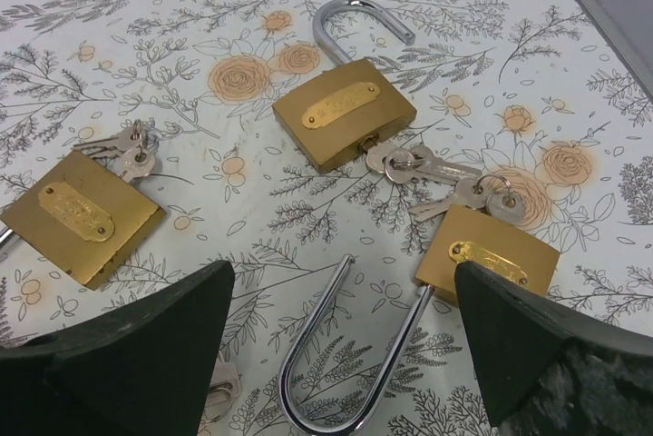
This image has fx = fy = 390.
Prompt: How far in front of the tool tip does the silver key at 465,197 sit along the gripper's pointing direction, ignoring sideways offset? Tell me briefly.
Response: About 64 mm.

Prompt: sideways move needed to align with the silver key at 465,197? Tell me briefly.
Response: That's 65 mm right.

